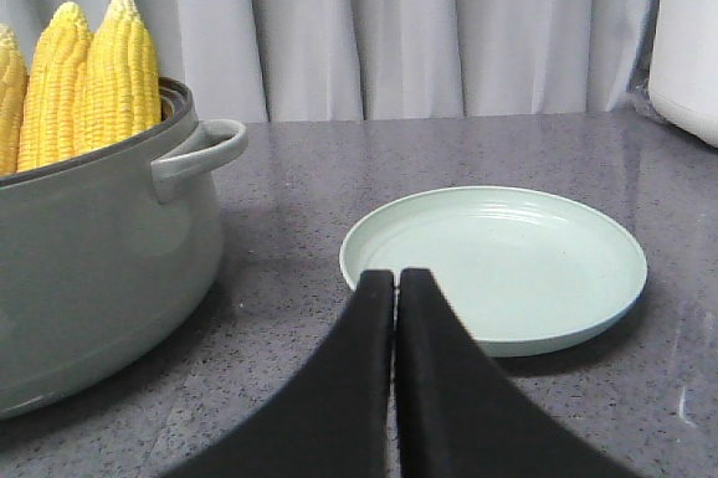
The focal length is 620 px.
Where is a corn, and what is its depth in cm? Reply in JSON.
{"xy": [62, 49], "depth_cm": 42.7}
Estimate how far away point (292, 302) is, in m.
0.416
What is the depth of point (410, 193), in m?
0.575
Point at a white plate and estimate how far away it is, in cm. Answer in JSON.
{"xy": [537, 272], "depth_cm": 42.4}
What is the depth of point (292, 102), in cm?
80.4
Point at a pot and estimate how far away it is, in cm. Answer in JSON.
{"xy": [112, 245], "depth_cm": 31.2}
